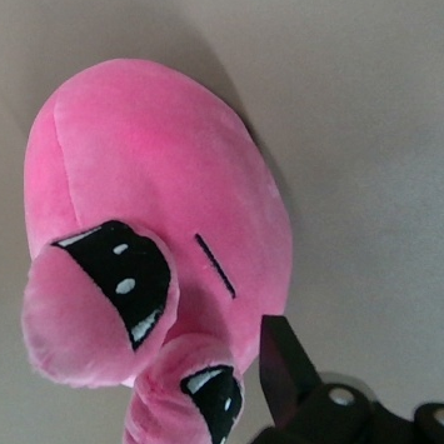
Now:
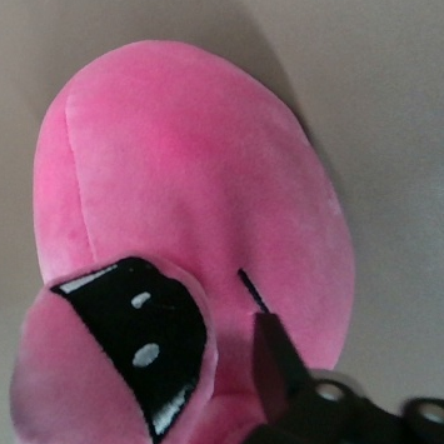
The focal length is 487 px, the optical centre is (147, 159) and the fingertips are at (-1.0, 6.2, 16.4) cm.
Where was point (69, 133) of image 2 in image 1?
[57, 132]
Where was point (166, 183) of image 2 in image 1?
[138, 168]
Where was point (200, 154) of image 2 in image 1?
[163, 145]
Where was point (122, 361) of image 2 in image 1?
[108, 289]
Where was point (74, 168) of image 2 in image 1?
[62, 159]
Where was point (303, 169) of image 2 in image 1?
[245, 158]
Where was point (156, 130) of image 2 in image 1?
[129, 127]
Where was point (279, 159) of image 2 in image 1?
[226, 149]
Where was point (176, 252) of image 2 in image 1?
[146, 220]
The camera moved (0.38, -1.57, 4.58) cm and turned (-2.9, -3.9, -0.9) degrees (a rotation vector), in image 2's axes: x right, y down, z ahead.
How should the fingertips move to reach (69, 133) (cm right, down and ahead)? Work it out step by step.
In image 1: (57, 132)
Lens distortion: small
Without the rotation = (57, 132) rotated by (2.9, 3.9, 0.9) degrees = (91, 106)
Disparity in y = 106 − 133 = -27 px
Pixels from centre = 106 − 159 = -53 px
Depth = (focal length × move down − pixels from centre × move ahead) ÷ disparity = (487 × (-1.57) − (-53) × 4.58) ÷ (-27) = (-764.59 − (-242.74)) ÷ (-27) = -521.85 ÷ (-27) = 19.3 cm
Right of the camera = (x − centre x) × depth ÷ focal length = (69 − 147) × 19.3 ÷ 487 = -3.1 cm
Down from the camera = (y − centre y) × depth ÷ focal length = (133 − 159) × 19.3 ÷ 487 = -1.0 cm
Offset = (right, down, depth) − fingertips = (-3.1, -1.0, 19.3) − (-1.0, 6.2, 16.4) = (-2.1, -7.2, 2.9) cm
Would closing now pinch that exact spot? no
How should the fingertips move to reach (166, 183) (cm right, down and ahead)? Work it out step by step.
In image 1: (138, 168)
Lens distortion: small
Without the rotation = (138, 168) rotated by (2.9, 3.9, 0.9) degrees = (171, 143)
Disparity in y = 143 − 183 = -40 px
Pixels from centre = 143 − 159 = -16 px
Depth = (focal length × move down − pixels from centre × move ahead) ÷ disparity = (487 × (-1.57) − (-16) × 4.58) ÷ (-40) = (-764.59 − (-73.28)) ÷ (-40) = -691.31 ÷ (-40) = 17.3 cm
Right of the camera = (x − centre x) × depth ÷ focal length = (166 − 147) × 17.3 ÷ 487 = 0.7 cm
Down from the camera = (y − centre y) × depth ÷ focal length = (183 − 159) × 17.3 ÷ 487 = 0.9 cm
Offset = (right, down, depth) − fingertips = (0.7, 0.9, 17.3) − (-1.0, 6.2, 16.4) = (1.7, -5.3, 0.9) cm
Would closing now pinch that exact spot? no
